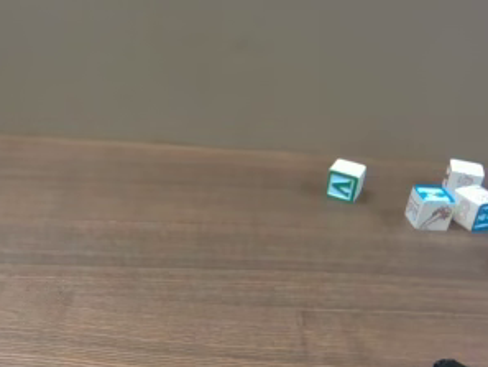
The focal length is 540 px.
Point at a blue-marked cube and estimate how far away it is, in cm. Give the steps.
Position in the image: (482, 206)
Edges: (478, 186), (478, 231)
Size in pixels = 231 - 186 = 45 px
True size ~ 4.1 cm
Distance from the camera = focal length * true size / size in pixels = 540 * 4.1 / 45 = 49.2 cm
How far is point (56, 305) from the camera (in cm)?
37.6
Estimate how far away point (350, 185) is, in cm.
51.9
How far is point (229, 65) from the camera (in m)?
0.583
